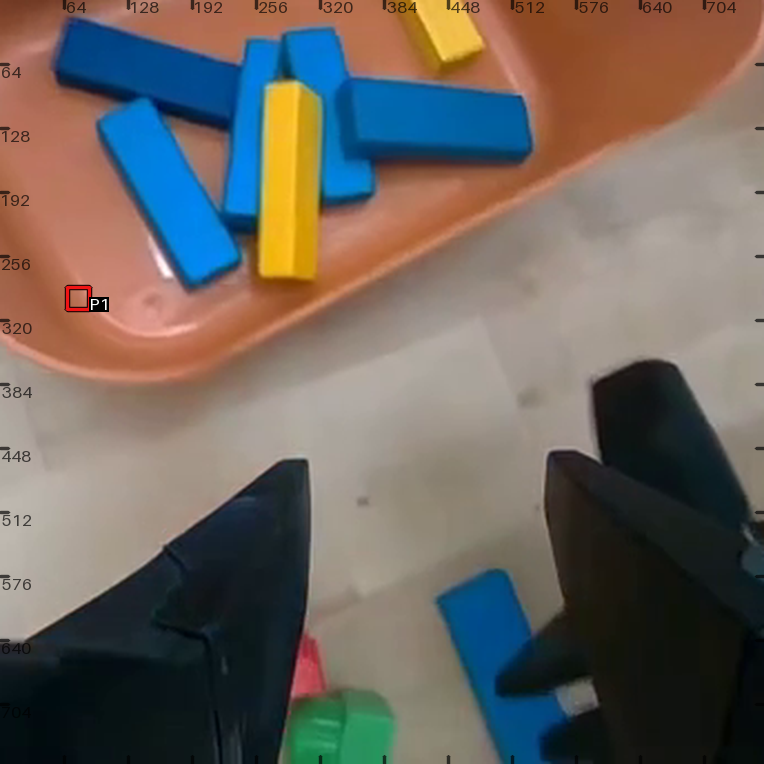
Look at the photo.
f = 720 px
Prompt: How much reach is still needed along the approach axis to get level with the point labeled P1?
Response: 0.176 m

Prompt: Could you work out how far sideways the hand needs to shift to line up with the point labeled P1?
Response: 0.117 m left

